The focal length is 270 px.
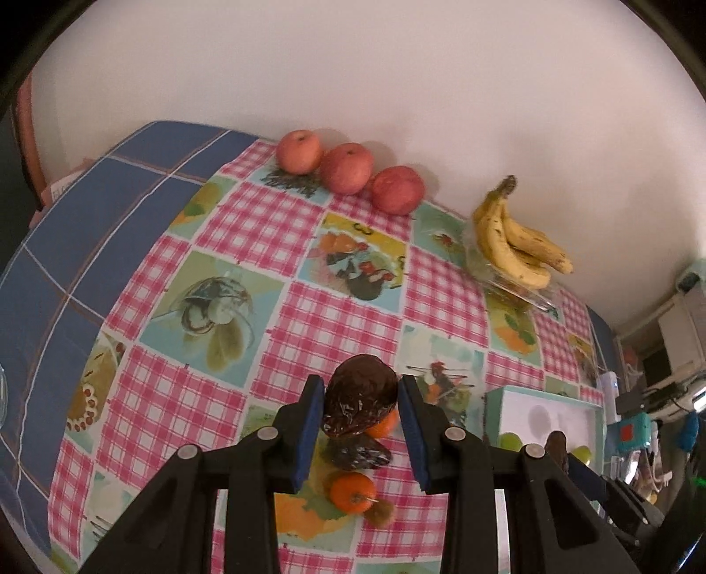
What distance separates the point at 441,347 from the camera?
0.965 ft

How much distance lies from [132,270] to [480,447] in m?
0.327

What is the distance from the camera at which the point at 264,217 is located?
299 mm

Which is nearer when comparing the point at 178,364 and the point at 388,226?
the point at 178,364

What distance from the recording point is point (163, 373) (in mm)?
188

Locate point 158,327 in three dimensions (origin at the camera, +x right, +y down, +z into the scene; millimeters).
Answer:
(-187, 15, 204)

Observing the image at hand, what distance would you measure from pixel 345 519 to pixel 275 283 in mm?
235

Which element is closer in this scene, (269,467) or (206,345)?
(269,467)

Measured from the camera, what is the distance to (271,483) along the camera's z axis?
0.060 meters

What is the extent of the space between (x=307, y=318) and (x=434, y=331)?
0.143 metres

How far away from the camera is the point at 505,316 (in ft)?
1.174

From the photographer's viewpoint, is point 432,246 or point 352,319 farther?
point 432,246

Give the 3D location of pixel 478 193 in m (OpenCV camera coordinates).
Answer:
(0.209, -0.204, 0.407)

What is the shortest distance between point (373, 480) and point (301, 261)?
0.233 metres

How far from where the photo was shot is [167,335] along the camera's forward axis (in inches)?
8.06

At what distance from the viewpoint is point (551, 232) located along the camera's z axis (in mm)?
414

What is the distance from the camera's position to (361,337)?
0.889 ft

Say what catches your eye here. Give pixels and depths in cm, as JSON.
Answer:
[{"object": "small brown fruit", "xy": [382, 512], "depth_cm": 17.7}, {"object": "dark wrinkled fruit", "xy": [360, 395], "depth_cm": 11.6}]
